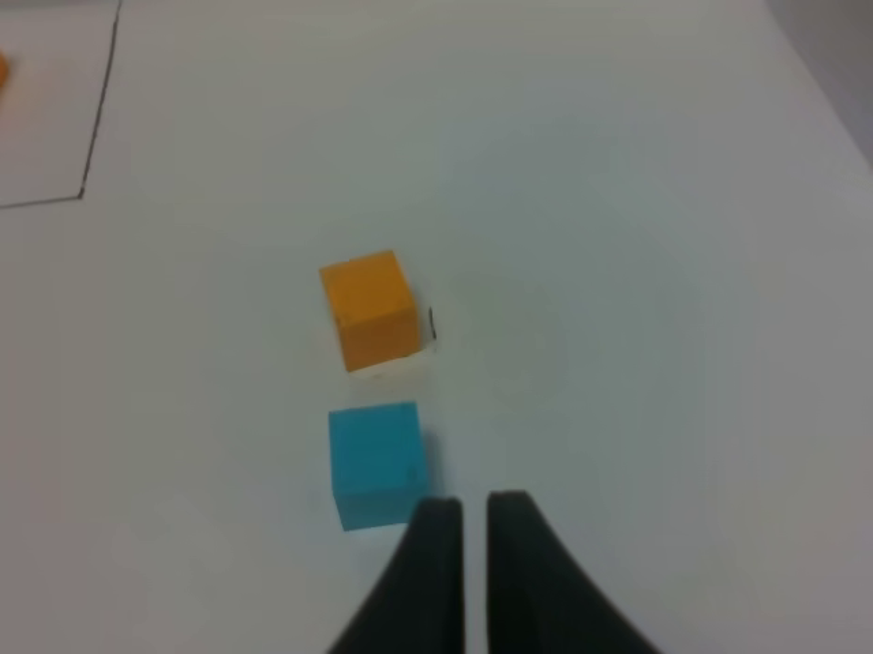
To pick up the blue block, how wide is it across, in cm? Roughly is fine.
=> 4cm
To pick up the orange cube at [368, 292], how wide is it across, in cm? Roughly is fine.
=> 4cm
